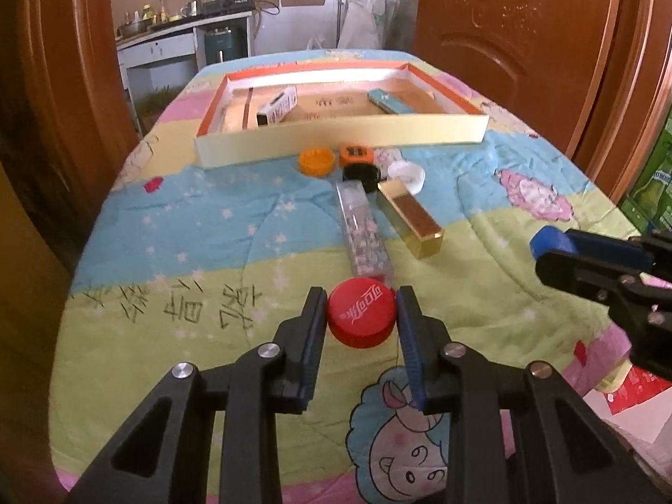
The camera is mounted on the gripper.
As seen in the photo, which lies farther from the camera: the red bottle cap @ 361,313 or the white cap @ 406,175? the white cap
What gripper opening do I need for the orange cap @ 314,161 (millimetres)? about 31 millimetres
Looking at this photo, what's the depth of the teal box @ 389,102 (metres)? about 0.33 metres
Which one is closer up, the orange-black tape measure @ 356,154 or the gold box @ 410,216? the gold box
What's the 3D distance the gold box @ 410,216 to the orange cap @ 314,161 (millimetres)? about 100 millimetres
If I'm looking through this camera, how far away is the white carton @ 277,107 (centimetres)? about 28 centimetres
